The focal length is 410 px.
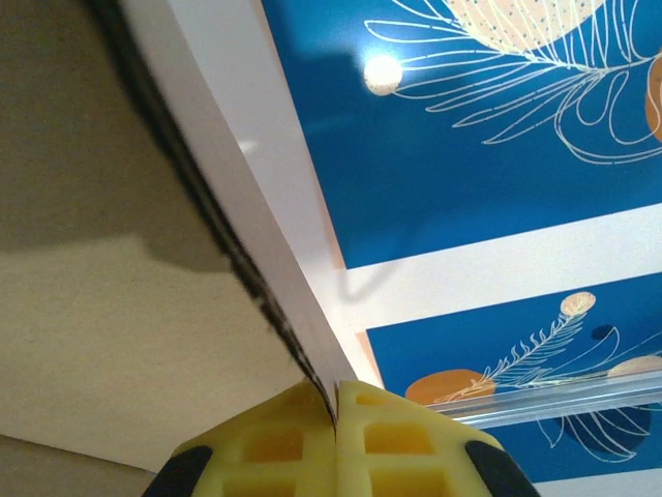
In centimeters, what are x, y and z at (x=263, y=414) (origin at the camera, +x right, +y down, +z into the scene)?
(-1.2, 3.0, 7.3)

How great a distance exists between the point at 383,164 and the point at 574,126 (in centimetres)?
19.9

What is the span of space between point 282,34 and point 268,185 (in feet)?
0.504

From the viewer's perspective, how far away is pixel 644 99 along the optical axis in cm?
40.0

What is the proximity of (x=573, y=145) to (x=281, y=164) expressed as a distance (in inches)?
12.22

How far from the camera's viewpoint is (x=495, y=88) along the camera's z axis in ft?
1.274

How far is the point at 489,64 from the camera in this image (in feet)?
1.229

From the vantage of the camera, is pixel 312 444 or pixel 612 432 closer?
pixel 312 444

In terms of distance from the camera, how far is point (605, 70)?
38.1 cm

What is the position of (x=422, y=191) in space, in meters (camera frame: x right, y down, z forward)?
(0.102, -0.064, 0.458)

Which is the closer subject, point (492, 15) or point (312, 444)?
point (312, 444)

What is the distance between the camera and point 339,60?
36.8 cm

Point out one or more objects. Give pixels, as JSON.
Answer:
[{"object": "cardboard", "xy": [103, 259]}]

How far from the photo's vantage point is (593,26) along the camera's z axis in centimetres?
35.7

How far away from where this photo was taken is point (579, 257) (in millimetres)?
529

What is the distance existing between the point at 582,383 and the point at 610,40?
1.924 ft

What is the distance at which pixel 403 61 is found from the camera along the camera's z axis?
371mm

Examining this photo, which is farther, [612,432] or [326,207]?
[612,432]
